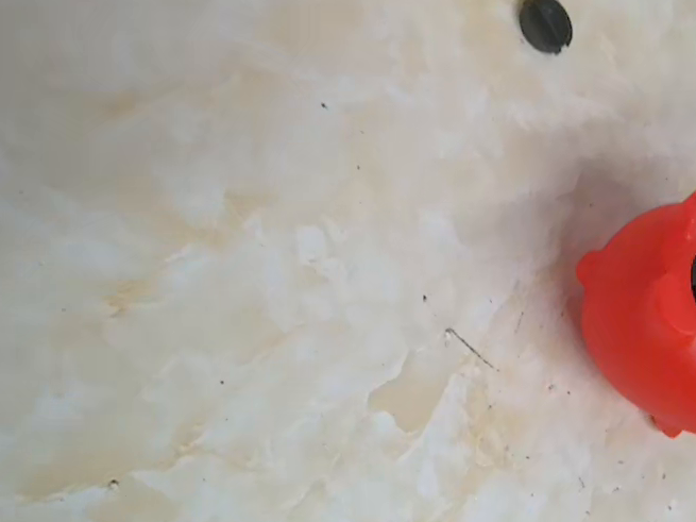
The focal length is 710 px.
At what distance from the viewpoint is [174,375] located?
1.029 feet

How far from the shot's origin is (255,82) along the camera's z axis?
0.346 metres

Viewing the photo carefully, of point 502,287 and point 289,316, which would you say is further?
point 502,287

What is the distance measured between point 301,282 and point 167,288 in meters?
0.052

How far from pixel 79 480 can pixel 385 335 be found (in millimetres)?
123

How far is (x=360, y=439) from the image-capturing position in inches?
13.12

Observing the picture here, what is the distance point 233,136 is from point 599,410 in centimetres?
22.9

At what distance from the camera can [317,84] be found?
357 mm

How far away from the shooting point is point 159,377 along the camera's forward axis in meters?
0.312

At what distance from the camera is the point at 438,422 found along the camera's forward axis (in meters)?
0.348

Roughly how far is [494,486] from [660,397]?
0.294 feet

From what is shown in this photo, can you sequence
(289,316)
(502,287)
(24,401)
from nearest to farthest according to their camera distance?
1. (24,401)
2. (289,316)
3. (502,287)

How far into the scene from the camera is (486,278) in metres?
0.371

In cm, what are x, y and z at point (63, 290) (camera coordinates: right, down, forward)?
(-9.7, 0.8, 30.6)

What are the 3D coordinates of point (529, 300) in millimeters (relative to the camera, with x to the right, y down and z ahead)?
(98, 20, 378)

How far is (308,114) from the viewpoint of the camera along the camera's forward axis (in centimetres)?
35.3

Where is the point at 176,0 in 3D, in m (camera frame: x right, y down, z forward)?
(-0.071, -0.109, 0.341)

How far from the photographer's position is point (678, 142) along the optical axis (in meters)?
0.446

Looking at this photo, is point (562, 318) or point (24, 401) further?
point (562, 318)

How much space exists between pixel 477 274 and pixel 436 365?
49mm

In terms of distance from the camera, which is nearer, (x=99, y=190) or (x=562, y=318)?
(x=99, y=190)

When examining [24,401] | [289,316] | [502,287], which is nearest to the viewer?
[24,401]

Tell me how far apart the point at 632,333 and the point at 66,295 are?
0.229 m
